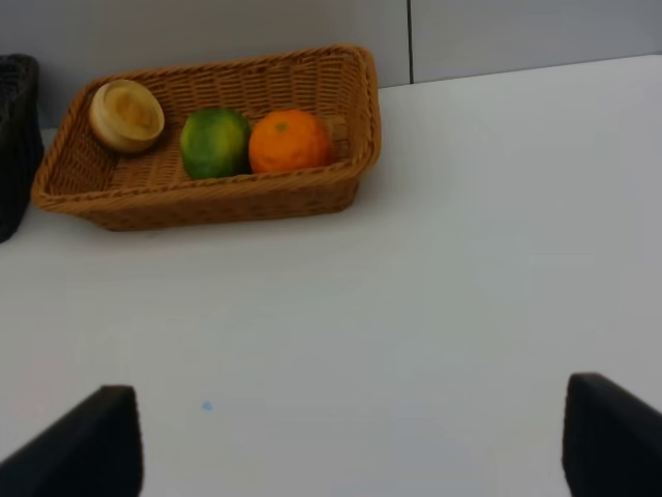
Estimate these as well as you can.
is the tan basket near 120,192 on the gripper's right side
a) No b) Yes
a
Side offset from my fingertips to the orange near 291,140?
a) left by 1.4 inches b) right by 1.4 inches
a
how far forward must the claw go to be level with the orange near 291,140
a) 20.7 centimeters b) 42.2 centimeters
b
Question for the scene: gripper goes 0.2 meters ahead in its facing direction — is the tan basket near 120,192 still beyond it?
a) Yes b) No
a
